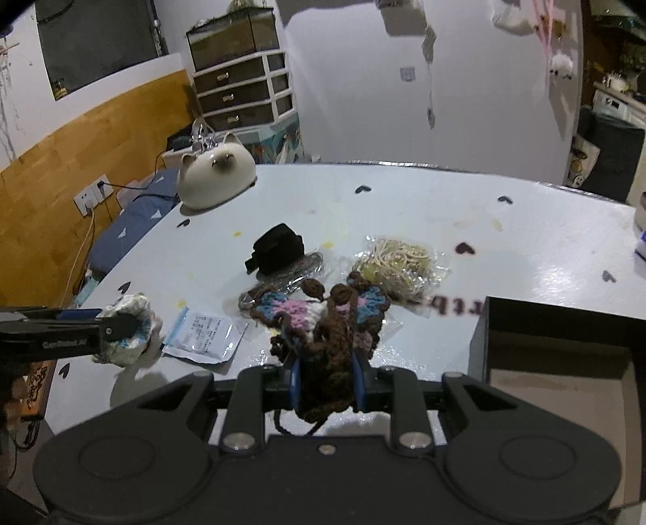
**Question:** I'm wondering how far the open black box at pixel 561,351 is from the flat printed packet at pixel 204,335.
**Answer:** 39.5 centimetres

**Question:** Which object lies further away from the lens, pixel 214,145 or pixel 472,212?
**Answer:** pixel 214,145

**Question:** How far away from the viewer does the flat printed packet at pixel 204,335 sit?
**Answer:** 32.7 centimetres

